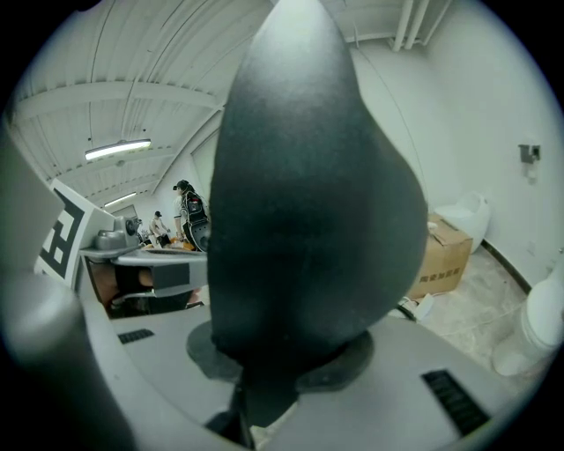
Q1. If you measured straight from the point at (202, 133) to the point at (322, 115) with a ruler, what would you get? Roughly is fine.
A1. roughly 3.5 m

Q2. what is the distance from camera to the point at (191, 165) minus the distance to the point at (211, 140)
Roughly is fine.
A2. roughly 0.4 m

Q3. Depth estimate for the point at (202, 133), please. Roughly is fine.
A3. roughly 2.3 m

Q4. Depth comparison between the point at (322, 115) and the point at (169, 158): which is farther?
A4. the point at (169, 158)

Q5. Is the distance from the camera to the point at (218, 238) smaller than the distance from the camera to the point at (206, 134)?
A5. yes

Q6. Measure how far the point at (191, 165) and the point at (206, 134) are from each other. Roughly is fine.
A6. roughly 0.9 m

